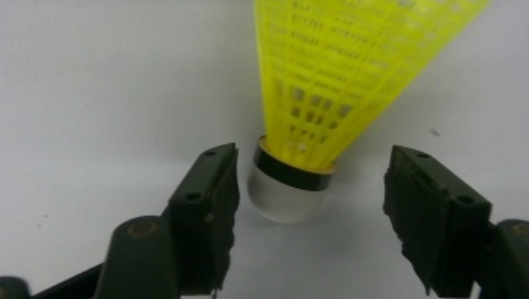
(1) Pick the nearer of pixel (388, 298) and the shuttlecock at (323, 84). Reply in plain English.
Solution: Between pixel (388, 298) and the shuttlecock at (323, 84), the one that comes first in depth is the shuttlecock at (323, 84).
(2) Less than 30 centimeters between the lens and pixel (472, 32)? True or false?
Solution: True.
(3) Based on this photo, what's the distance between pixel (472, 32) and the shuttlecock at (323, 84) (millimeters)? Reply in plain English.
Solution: The straight-line distance between pixel (472, 32) and the shuttlecock at (323, 84) is 74 millimeters.
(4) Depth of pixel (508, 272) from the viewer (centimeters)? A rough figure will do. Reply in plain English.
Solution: The z-distance from the camera to pixel (508, 272) is 6 centimeters.
